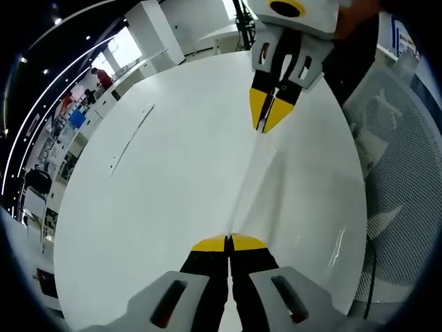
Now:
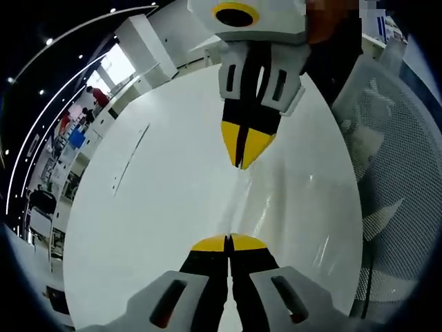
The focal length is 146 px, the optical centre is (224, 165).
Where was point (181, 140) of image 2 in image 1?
[187, 121]
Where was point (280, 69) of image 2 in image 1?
[307, 55]
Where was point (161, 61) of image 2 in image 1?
[170, 47]
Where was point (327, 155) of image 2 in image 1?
[337, 151]
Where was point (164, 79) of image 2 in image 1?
[170, 64]
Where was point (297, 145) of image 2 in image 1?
[308, 137]
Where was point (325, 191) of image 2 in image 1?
[333, 186]
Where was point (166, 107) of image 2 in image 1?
[173, 89]
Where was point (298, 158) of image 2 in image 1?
[309, 150]
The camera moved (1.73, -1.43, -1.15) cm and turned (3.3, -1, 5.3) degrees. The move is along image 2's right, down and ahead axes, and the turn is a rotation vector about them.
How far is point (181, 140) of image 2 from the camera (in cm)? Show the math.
Same point in image 1: (187, 121)
Lens distortion: small
With the camera's turn undone = (187, 121) rotated by (-3.3, 1, -5.3) degrees = (187, 134)
Parallax in x = 187 − 181 = 6 px, too small to triangulate
Depth ≈ 35.8 cm
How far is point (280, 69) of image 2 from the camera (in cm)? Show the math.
Same point in image 1: (307, 55)
Lens distortion: too large to triangulate
Depth ≈ 9.3 cm
